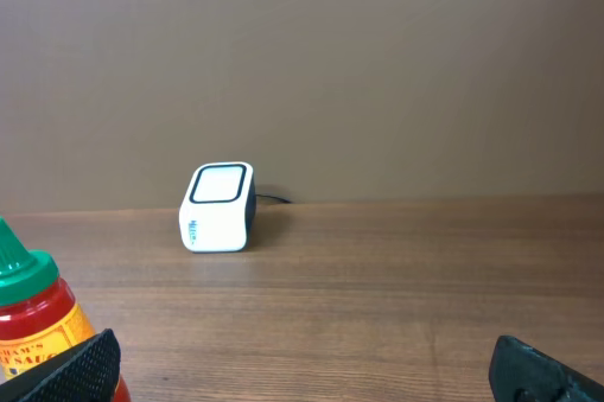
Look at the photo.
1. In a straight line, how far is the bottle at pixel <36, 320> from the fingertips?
I estimate 7.4 in.
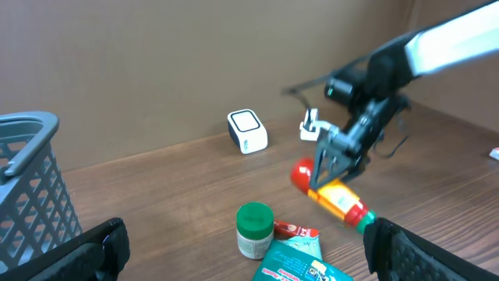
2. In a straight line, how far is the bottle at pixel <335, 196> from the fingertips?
I estimate 14.0 in.
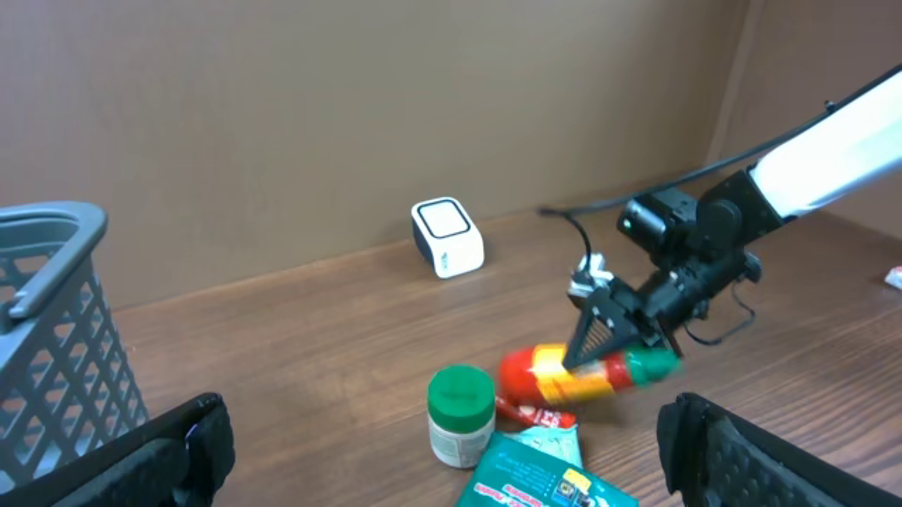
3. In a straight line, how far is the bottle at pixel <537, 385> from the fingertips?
I estimate 15.9 in.
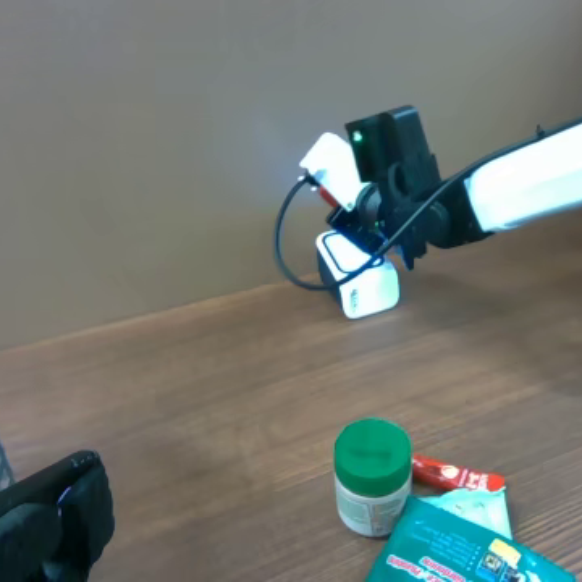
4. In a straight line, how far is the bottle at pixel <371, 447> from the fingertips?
I estimate 13.9 in.
